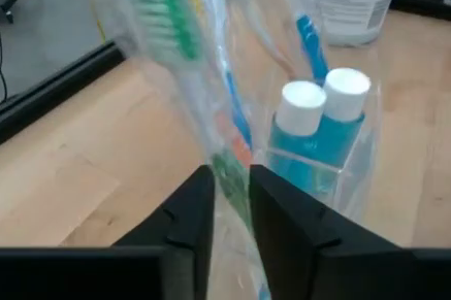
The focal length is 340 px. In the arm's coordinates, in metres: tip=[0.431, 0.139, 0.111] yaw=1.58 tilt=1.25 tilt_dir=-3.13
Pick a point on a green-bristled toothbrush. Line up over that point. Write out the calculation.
Green-bristled toothbrush: at (174, 42)
Going straight down, the gripper lands: below the image
Offset right in the image ≈ -0.018 m
Offset up in the image ≈ 0.026 m
Image right, in the arm's axes = (cos(yaw), sin(yaw)) = (cos(1.58), sin(1.58)) = (-0.009, 1.000)
Image up, in the arm's axes = (-sin(yaw), cos(yaw)) = (-1.000, -0.009)
Move = offset right × image right + offset up × image up = -0.018 × (-0.009, 1.000) + 0.026 × (-1.000, -0.009) = (-0.026, -0.018) m
New position = tip + move = (0.431, 0.139) + (-0.026, -0.018) = (0.405, 0.121) m
Distance to move = √((-0.026)² + (-0.018)²) = 0.032 m
Lined up already (within 0.02 m)? 0.032 ≥ 0.02, so no
